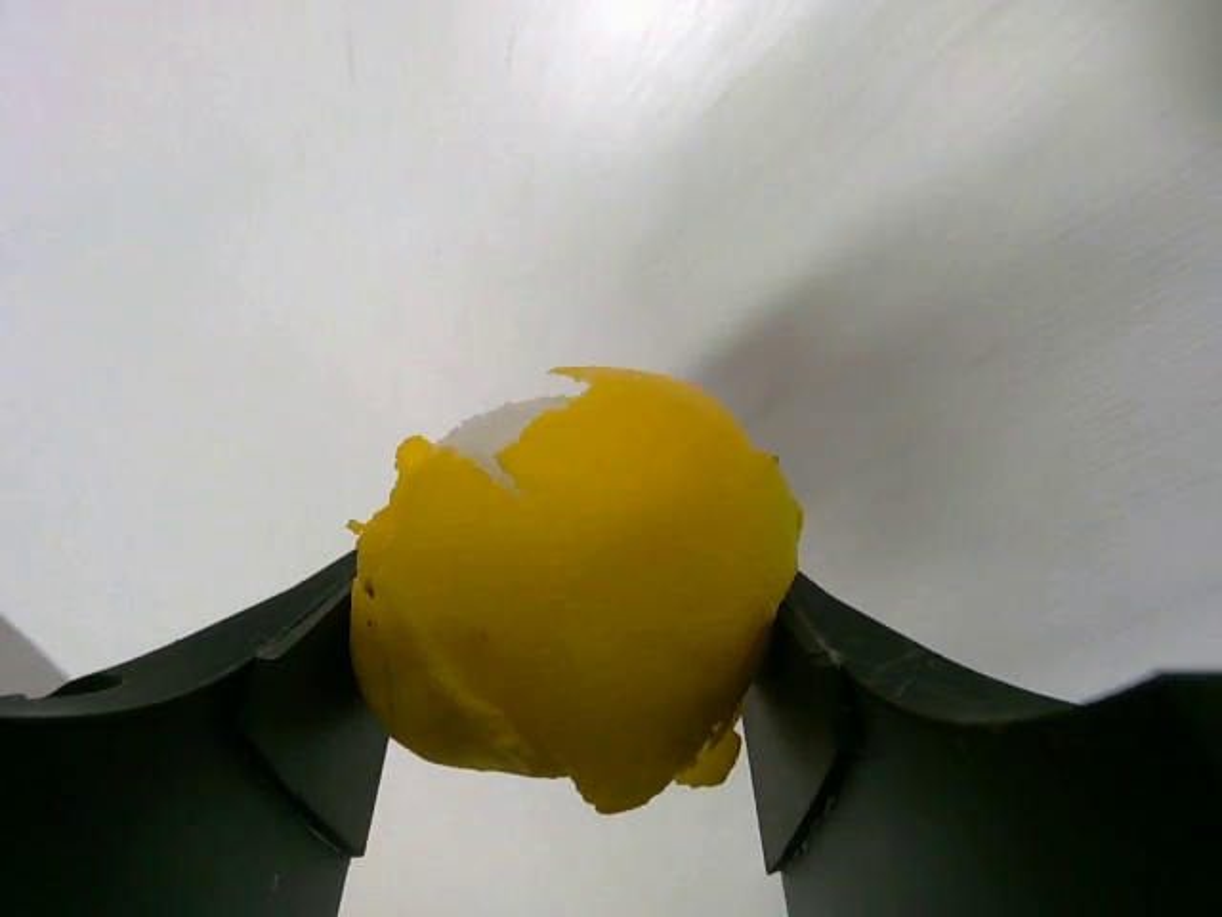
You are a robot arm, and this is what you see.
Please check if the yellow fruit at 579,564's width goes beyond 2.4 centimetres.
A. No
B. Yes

B

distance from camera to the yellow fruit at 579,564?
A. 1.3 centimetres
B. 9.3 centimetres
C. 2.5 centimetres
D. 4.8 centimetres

B

